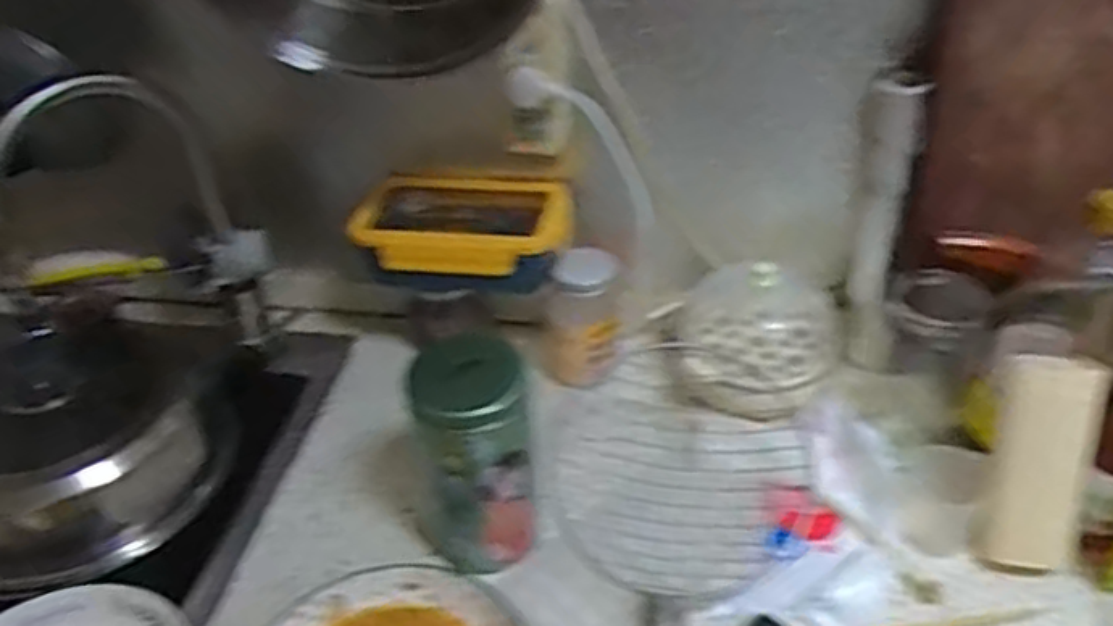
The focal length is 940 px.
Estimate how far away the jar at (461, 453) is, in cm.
74.2
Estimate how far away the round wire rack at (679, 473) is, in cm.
78.8
